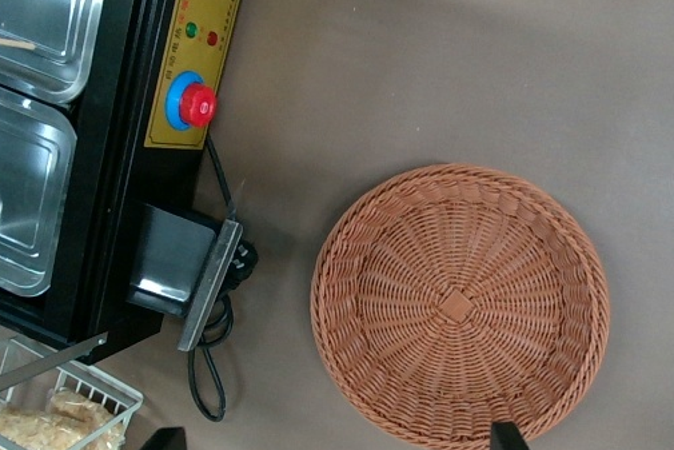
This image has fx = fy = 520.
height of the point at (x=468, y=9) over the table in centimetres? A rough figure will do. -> Its height is 0 centimeters.
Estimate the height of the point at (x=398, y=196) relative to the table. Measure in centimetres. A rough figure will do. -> It's 4 centimeters up.
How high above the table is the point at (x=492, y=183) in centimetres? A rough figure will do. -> Its height is 6 centimeters.
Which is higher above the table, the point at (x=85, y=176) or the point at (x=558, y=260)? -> It's the point at (x=85, y=176).
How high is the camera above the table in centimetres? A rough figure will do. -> It's 54 centimeters up.
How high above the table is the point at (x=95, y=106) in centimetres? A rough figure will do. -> It's 14 centimeters up.
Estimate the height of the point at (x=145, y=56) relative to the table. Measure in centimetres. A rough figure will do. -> Its height is 13 centimeters.
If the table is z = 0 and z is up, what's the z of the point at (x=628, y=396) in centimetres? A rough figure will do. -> Its height is 0 centimeters.
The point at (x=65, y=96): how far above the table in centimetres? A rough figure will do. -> It's 12 centimeters up.
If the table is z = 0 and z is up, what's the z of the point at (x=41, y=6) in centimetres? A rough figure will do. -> It's 12 centimeters up.
